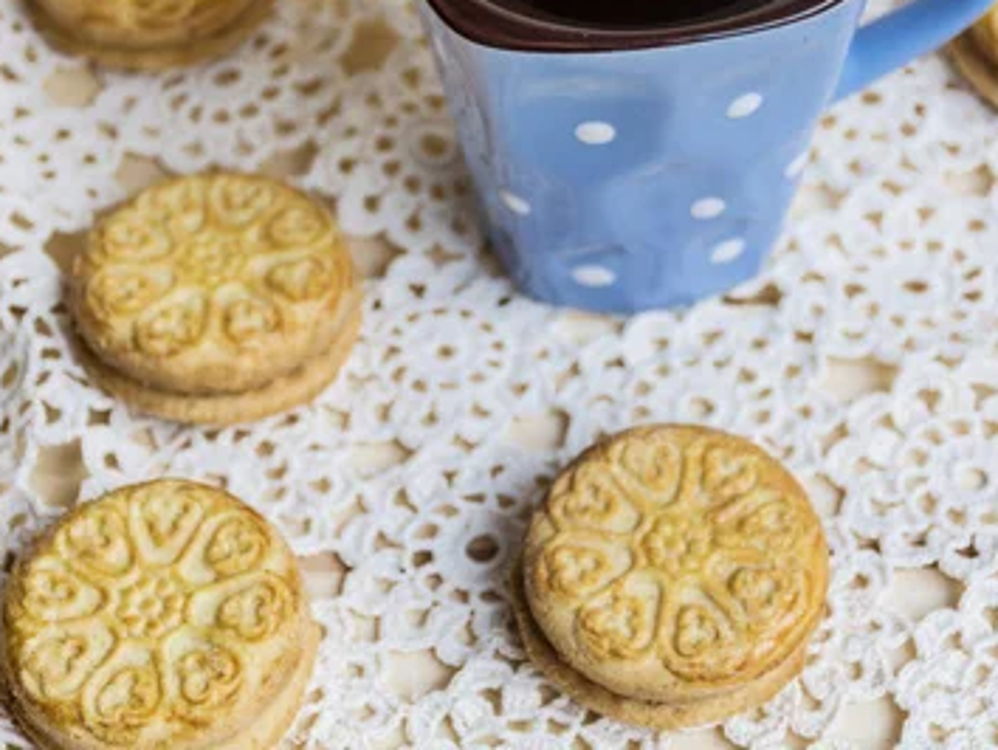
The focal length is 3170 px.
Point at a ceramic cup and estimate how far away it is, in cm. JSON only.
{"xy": [672, 97], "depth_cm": 52.0}
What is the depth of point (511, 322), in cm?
59.2
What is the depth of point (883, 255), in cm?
59.8
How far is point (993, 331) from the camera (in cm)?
58.7
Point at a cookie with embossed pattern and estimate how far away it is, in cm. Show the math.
Location: (672, 576)
Edges: (522, 638), (816, 517)
Span in the image = sqrt((816 - 522)**2 + (638 - 517)**2) = 318 px
Real span ~ 5.4 cm
Depth = focal length * real span / span in the image = 3170 * 5.4 / 318 = 53.8 cm
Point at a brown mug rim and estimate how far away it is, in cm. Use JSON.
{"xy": [627, 38], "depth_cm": 50.5}
